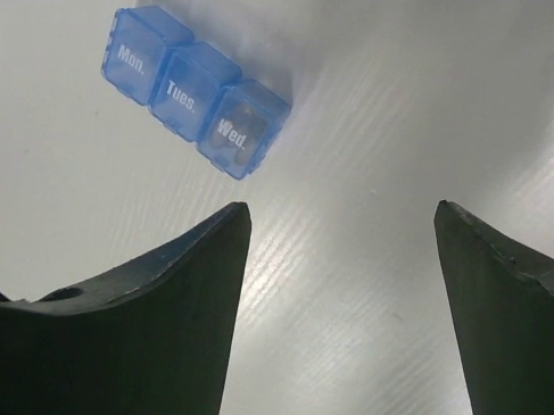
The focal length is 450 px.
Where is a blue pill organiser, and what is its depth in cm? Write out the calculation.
Location: (189, 84)
Opposite edges: (111, 27), (267, 147)
Size in the image = √((267 − 111)² + (147 − 27)²) = 197 px
Physical size ≈ 8.5 cm
Depth = focal length × physical size / size in the image = 450 × 8.5 / 197 = 19.4 cm
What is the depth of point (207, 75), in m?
0.187
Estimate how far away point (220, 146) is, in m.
0.199
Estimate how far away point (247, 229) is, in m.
0.147
